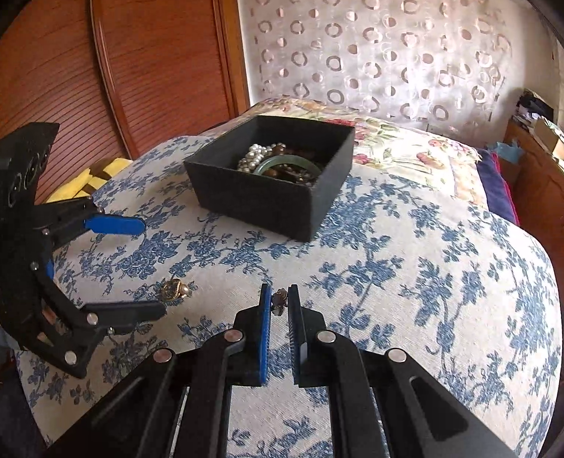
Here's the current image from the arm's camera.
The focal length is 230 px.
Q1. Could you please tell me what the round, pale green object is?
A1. It looks like a bangle.

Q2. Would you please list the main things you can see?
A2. Robot grippers, an open black box, jewelry, a blue-and-white floral cloth, a curtain and wooden furniture.

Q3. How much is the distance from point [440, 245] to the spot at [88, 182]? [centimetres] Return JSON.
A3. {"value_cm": 79.0}

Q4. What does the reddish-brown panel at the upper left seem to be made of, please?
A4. Wood

